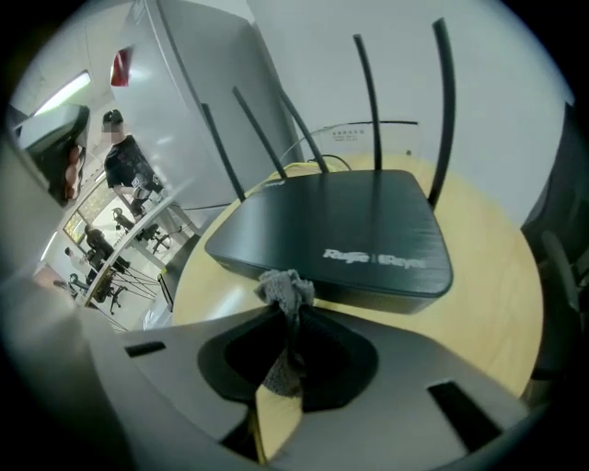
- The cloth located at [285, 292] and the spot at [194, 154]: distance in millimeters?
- approx. 471 mm
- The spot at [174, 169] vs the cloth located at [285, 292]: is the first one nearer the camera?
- nope
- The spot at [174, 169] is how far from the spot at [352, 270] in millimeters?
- approx. 669 mm
